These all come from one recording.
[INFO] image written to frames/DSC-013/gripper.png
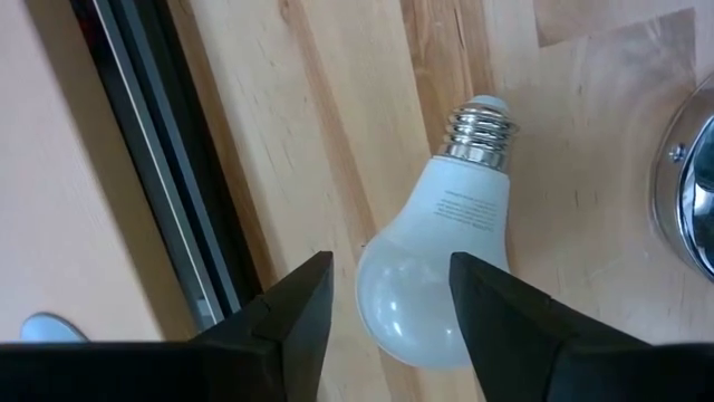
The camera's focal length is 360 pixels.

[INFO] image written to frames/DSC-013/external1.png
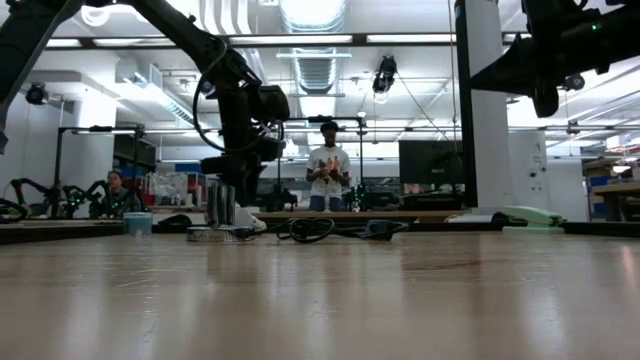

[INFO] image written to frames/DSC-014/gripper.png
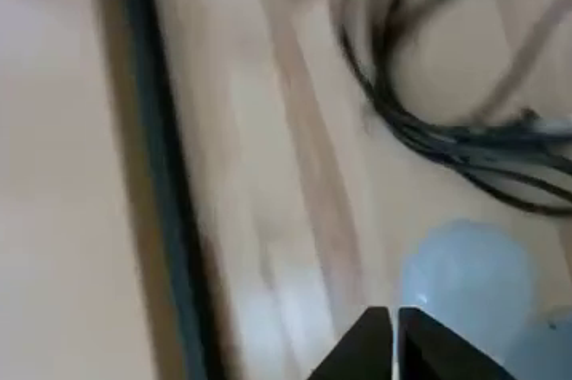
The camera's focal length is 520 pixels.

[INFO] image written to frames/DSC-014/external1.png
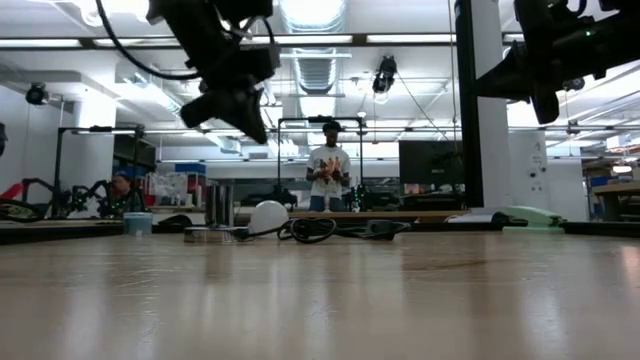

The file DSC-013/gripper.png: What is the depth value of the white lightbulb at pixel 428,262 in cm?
11.7
